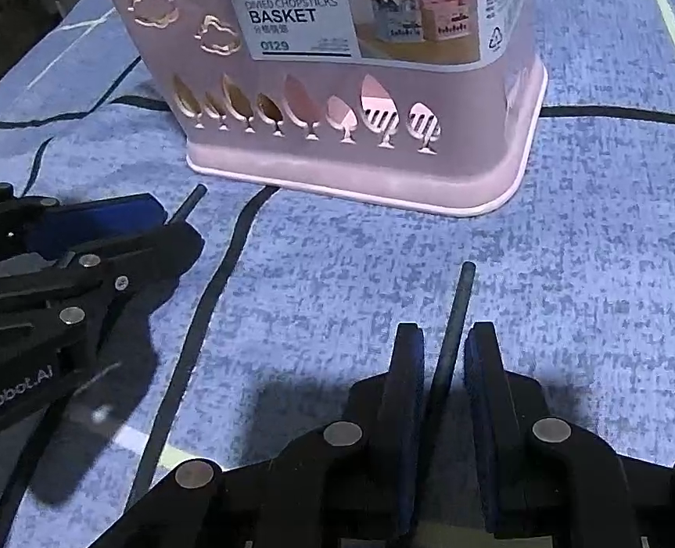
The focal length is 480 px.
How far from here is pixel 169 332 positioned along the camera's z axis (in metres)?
0.157

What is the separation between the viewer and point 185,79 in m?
0.163

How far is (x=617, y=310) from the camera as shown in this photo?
116 millimetres

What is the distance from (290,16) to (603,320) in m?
0.120

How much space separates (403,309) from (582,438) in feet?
0.234

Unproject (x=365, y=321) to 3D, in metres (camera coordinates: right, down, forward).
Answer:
(0.008, 0.014, 0.139)

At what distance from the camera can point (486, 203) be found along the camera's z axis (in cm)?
14.8

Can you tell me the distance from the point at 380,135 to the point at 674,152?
10.6cm

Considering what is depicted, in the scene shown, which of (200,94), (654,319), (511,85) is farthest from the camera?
(200,94)

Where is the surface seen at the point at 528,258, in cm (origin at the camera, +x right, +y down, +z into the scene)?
(5.6, -0.4, 13.3)

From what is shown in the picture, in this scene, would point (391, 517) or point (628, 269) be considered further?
point (628, 269)

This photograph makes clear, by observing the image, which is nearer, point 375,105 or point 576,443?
point 576,443

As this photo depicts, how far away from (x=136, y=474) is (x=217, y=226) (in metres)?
0.093

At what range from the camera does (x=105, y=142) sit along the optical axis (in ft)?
0.751

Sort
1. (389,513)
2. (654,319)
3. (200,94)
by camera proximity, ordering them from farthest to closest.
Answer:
(200,94) → (654,319) → (389,513)

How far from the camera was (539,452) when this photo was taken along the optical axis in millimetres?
73

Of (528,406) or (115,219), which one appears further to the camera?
(115,219)

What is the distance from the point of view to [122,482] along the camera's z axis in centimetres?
13.3

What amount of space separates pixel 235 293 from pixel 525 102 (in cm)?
12.3

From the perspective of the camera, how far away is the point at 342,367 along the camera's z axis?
0.438ft

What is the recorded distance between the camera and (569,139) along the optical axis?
15.4 centimetres

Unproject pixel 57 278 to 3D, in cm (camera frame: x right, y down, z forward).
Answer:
(-7.9, 0.4, 11.8)

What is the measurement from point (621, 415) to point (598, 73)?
0.147 metres
